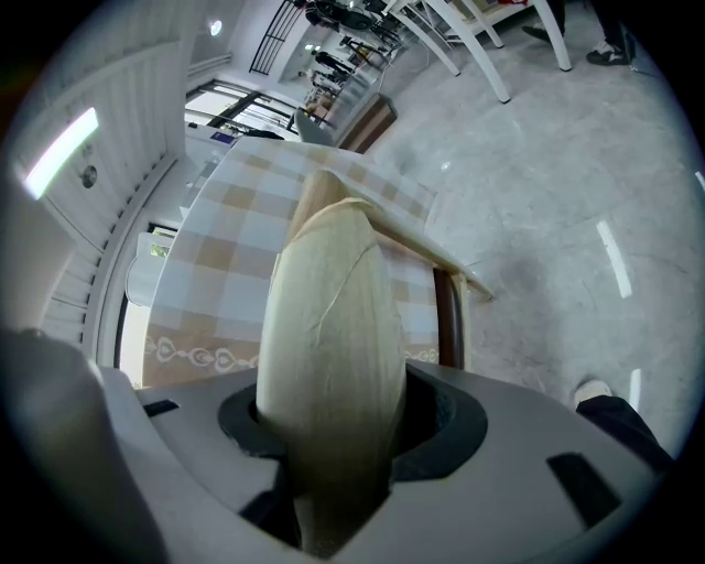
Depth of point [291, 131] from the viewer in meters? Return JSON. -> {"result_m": 2.928}
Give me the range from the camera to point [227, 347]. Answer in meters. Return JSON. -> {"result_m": 0.114}
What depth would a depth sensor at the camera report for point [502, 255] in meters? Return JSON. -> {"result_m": 0.498}
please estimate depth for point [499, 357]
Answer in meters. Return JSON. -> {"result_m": 0.437}
